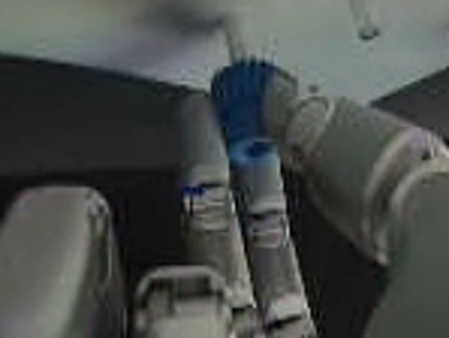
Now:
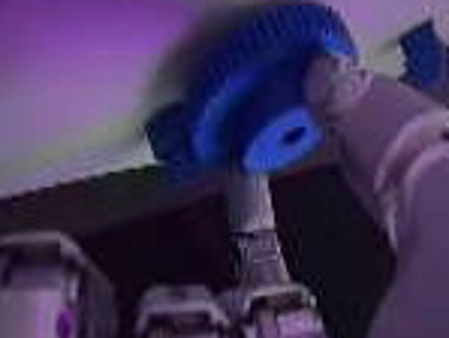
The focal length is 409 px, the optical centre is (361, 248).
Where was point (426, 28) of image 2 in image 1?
out of view
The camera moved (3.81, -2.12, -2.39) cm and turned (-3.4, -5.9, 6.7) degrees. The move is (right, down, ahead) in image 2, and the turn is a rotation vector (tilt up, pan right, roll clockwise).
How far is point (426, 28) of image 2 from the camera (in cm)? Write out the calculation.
In image 1: out of view, so can't triangulate
Estimated depth: about 19.0 cm
